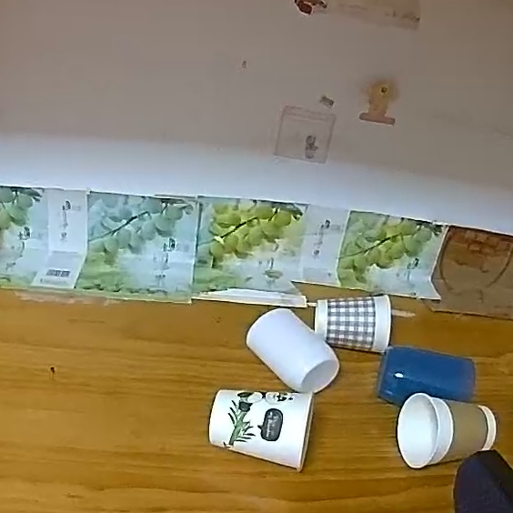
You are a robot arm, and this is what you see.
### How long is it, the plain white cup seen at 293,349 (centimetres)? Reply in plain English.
I'd put the plain white cup seen at 293,349 at 10.3 centimeters.

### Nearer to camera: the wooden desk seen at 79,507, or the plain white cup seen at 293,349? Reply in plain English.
That's the wooden desk.

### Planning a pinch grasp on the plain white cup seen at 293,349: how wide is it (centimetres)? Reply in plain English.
6.2 centimeters or so.

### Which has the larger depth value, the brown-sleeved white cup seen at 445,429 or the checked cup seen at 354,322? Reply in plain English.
The checked cup is farther.

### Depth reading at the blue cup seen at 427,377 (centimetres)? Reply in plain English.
Maybe 54.6 centimeters.

